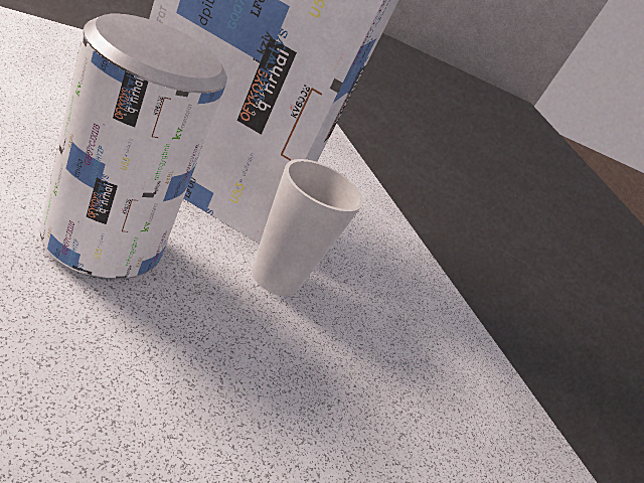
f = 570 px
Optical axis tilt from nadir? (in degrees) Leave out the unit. 59
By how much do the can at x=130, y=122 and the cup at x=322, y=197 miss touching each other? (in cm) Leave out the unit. 5
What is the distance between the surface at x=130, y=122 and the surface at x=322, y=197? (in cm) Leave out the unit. 14
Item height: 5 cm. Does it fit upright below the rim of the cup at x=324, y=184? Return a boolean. True
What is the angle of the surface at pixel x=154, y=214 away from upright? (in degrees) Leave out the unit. 0
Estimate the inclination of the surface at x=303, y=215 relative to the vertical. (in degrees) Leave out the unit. 6
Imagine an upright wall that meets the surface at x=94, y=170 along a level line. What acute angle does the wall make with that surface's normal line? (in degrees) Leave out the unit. 90
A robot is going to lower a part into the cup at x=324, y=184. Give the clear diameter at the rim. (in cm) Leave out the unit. 5
